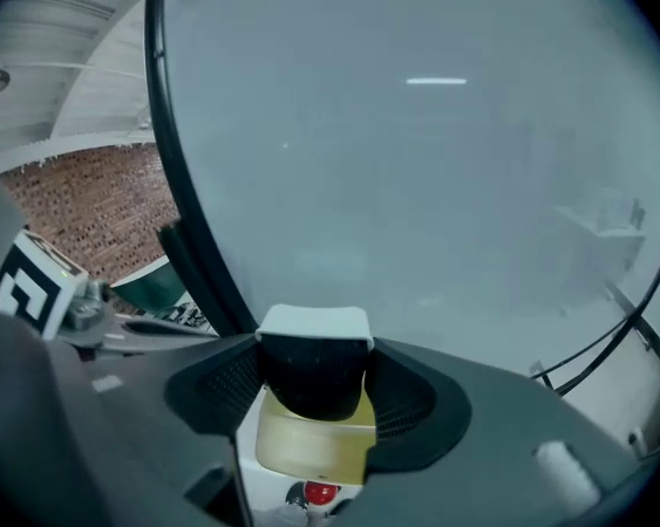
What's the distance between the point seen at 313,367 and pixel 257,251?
7.4cm
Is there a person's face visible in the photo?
No, no face can be seen.
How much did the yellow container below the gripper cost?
The photo can't tell us what the yellow container cost.
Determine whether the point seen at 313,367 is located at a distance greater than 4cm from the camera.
Yep
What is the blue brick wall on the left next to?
The brick wall is reddish-brown, not blue.
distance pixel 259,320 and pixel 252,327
1.3cm
